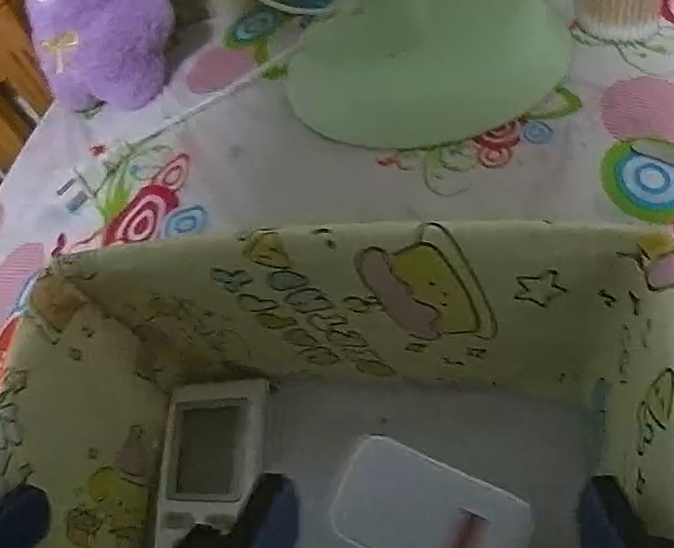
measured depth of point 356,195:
28.6 centimeters
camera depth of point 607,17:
29.2 centimeters
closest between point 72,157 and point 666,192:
point 666,192
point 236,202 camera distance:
31.1 centimeters
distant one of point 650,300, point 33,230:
point 33,230
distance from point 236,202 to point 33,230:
17.6 centimeters
